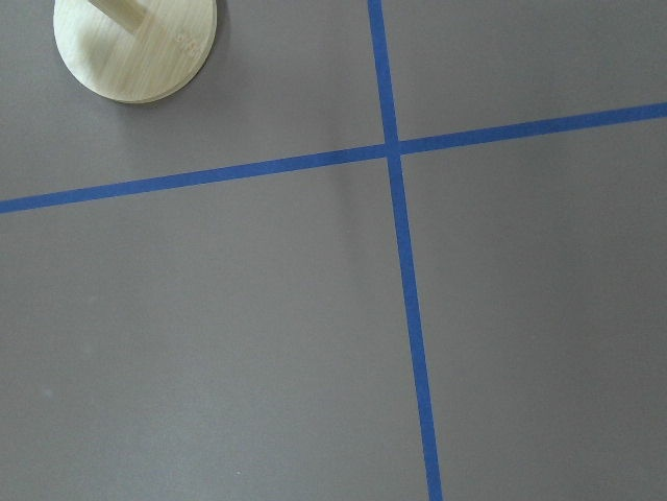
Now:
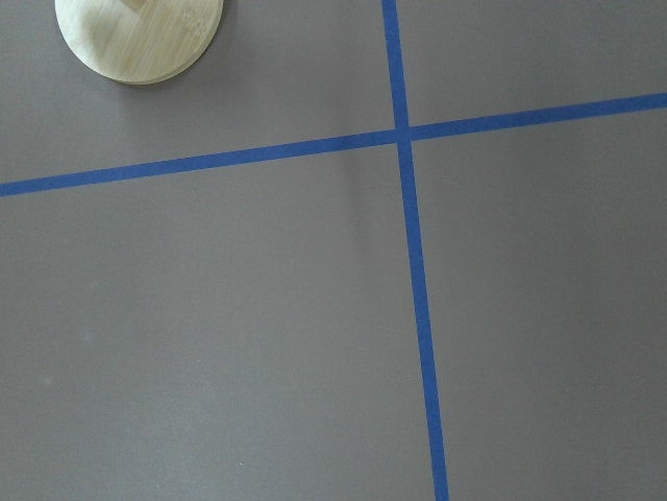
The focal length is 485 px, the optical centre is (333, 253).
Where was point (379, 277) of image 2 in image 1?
[372, 287]
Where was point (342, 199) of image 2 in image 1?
[334, 212]
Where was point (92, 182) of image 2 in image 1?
[91, 198]
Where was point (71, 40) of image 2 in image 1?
[69, 61]
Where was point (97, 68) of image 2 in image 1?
[95, 88]
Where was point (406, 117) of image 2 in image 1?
[396, 132]
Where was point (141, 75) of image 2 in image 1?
[137, 94]
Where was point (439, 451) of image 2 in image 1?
[433, 457]
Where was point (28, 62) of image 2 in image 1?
[28, 82]
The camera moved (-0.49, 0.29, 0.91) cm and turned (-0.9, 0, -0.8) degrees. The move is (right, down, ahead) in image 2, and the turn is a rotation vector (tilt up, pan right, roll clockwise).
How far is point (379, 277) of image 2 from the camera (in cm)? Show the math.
In image 1: (372, 287)
Lens distortion: small
With the camera's turn undone = (372, 287) rotated by (0.9, 0, 0.8) degrees = (372, 280)
Parallax in x = 372 - 379 = -7 px, too small to triangulate
Depth by eye ≈ 35.5 cm
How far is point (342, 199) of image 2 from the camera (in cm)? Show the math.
In image 1: (334, 212)
Lens distortion: small
With the camera's turn undone = (334, 212) rotated by (0.9, 0, 0.8) degrees = (335, 204)
Parallax in x = 335 - 342 = -7 px, too small to triangulate
Depth by eye ≈ 35.5 cm
